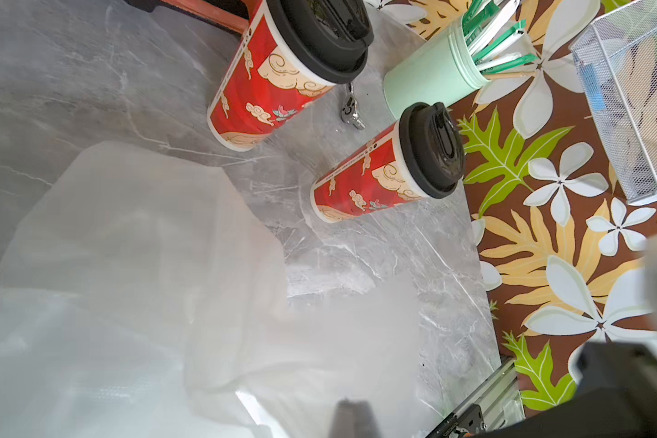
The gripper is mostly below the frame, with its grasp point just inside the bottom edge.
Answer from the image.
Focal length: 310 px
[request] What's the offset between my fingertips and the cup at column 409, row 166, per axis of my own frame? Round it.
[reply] Right: 5 cm, up: 2 cm and forward: 22 cm
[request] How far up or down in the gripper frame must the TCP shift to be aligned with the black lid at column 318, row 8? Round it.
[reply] Up: 13 cm
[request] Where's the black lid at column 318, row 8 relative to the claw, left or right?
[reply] Left
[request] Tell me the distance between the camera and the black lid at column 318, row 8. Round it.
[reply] 20 cm
